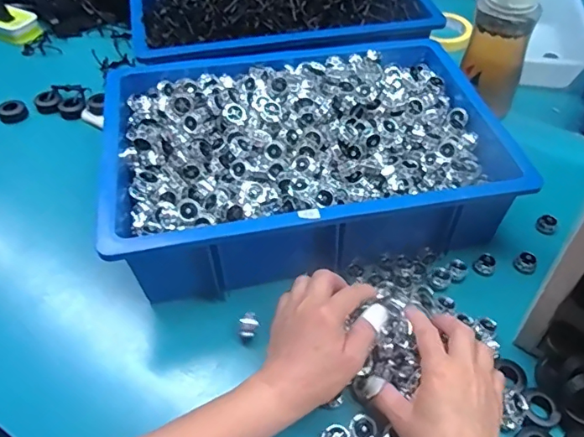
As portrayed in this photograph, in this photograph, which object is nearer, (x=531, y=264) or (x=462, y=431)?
(x=462, y=431)

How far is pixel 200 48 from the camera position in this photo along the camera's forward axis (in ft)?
2.323

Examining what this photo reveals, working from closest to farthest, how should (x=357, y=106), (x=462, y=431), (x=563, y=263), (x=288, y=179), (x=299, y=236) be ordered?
(x=462, y=431) < (x=563, y=263) < (x=299, y=236) < (x=288, y=179) < (x=357, y=106)

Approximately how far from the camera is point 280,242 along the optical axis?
508 millimetres

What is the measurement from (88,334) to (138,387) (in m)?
0.097

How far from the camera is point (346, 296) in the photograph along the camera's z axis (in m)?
0.452

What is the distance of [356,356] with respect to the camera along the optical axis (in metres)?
0.419

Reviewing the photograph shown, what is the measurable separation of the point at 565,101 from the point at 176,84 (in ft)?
2.047

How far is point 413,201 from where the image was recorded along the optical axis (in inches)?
19.89

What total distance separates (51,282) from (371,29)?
0.546 meters

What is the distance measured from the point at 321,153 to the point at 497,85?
0.332 meters

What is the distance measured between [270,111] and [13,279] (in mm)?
364

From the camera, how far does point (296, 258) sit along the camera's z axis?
1.751 feet

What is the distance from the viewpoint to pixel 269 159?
589 millimetres

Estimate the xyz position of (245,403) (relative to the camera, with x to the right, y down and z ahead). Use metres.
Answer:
(-0.035, 0.148, 0.400)

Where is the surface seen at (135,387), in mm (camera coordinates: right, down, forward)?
(-147, 162, 490)

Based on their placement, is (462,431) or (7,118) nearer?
(462,431)

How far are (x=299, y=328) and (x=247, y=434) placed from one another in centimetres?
9.3

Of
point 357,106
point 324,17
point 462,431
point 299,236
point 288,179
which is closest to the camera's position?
point 462,431

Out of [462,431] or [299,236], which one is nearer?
[462,431]

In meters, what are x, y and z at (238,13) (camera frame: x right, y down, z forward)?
(-0.077, -0.310, 0.780)

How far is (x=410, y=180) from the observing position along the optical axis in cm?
58.3

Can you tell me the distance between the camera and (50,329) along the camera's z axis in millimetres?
567
